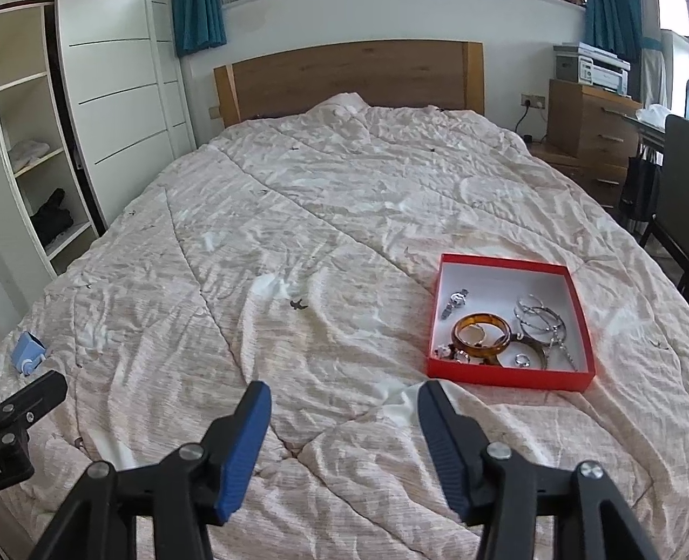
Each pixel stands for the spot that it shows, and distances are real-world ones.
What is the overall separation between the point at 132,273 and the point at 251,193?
39.6 cm

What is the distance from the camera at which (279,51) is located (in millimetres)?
1609

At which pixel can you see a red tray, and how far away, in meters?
(506,375), 0.321 meters

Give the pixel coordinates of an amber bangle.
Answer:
(482, 337)

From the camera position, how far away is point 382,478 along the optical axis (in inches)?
10.08

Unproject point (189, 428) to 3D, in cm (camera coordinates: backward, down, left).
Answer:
(-33.3, 17.3, 18.4)

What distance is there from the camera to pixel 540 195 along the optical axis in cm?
72.2

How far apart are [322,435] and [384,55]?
189.6cm

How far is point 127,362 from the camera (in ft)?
1.343

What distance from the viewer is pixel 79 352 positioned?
0.439m

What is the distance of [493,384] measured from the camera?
331 millimetres

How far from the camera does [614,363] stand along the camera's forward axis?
0.310m

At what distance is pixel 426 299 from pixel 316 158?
2.668ft

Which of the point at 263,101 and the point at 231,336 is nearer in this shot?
the point at 231,336

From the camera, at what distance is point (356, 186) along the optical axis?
83.6 cm

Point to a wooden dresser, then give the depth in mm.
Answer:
[587, 126], 1278 mm

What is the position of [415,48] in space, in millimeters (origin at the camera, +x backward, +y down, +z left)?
(-1494, -1303, -392)

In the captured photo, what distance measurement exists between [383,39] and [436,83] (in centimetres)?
40.4

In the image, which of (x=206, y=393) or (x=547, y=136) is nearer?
(x=206, y=393)

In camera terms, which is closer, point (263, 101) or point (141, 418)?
point (141, 418)

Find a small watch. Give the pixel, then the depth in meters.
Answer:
(455, 302), 0.450 meters
